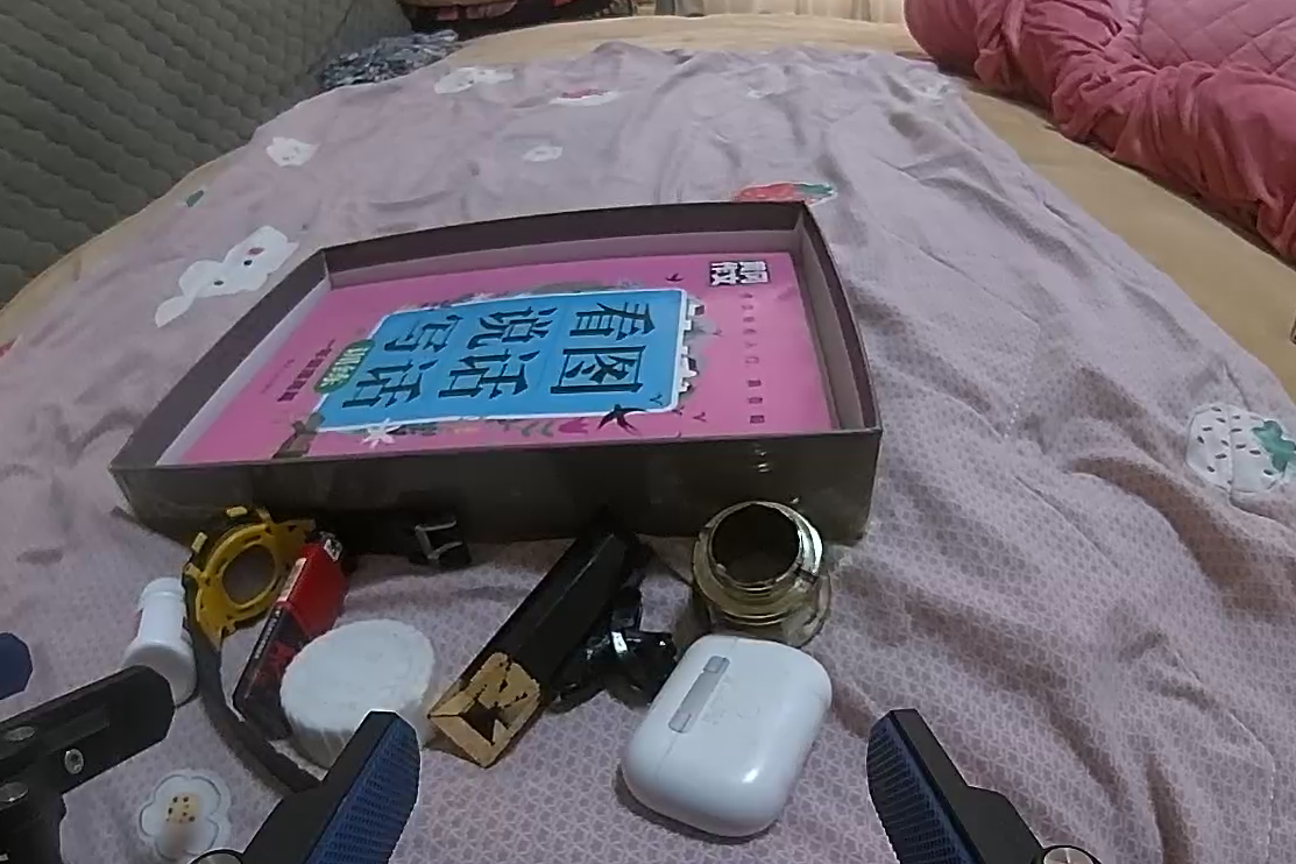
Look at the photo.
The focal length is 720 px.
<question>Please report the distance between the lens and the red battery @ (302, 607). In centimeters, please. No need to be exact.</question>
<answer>22 cm</answer>
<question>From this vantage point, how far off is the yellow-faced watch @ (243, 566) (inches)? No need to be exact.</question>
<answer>9 in</answer>
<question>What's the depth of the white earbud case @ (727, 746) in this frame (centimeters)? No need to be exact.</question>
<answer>17 cm</answer>
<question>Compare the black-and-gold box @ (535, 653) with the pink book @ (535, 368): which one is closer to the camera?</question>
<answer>the black-and-gold box</answer>
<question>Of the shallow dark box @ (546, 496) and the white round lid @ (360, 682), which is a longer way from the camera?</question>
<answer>the shallow dark box</answer>
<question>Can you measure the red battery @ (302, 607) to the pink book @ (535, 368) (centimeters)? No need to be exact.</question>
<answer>15 cm</answer>
